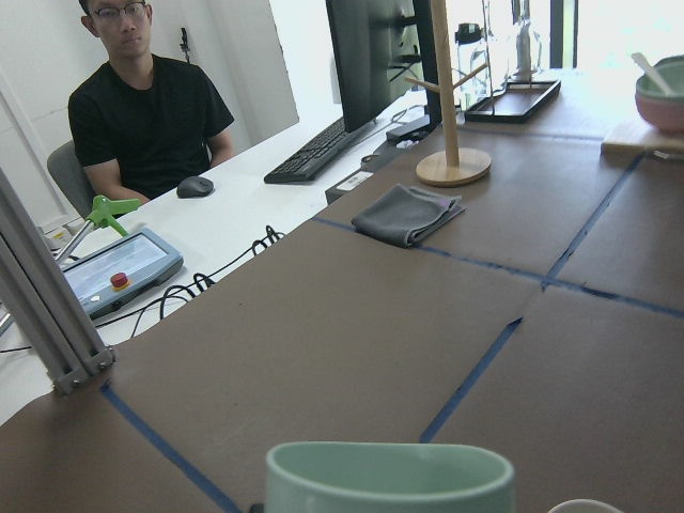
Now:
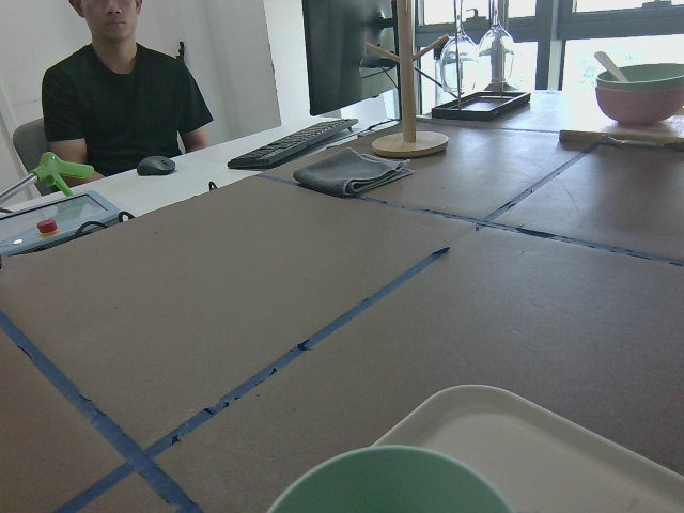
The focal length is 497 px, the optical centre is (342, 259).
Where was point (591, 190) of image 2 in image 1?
[644, 229]
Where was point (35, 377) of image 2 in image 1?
[195, 492]
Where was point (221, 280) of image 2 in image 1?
[321, 367]
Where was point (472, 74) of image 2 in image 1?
[500, 68]
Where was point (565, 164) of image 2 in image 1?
[612, 189]
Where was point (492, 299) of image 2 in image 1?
[575, 383]
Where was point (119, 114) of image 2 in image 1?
[146, 131]
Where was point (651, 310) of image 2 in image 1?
out of view
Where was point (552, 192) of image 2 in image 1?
[606, 233]
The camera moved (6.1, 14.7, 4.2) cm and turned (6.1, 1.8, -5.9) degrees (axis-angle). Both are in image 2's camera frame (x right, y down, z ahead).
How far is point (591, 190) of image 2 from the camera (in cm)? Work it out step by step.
Match in image 1: (644, 229)
Lens distortion: small
Corrected for the turn = (644, 229) rotated by (-6.1, -1.8, 5.9) degrees = (623, 312)
Shift in y = 312 - 190 = 122 px
Pixels from centre = 312 - 259 = 53 px
Depth = (focal length * move down - pixels from centre * move ahead) / shift = (497 * 14.7 - 53 * 4.2) / 122 = (7305.9 - 222.6) / 122 = 7083.3 / 122 = 58.1 cm
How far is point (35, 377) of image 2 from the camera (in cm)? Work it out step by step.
Match in image 1: (195, 492)
Lens distortion: small
Corrected for the turn = (195, 492) rotated by (-6.1, -1.8, 5.9) degrees = (141, 544)
Shift in y = 544 - 377 = 167 px
Pixels from centre = 544 - 259 = 285 px
Depth = (focal length * move down - pixels from centre * move ahead) / shift = (497 * 14.7 - 285 * 4.2) / 167 = (7305.9 - 1197) / 167 = 6108.9 / 167 = 36.6 cm
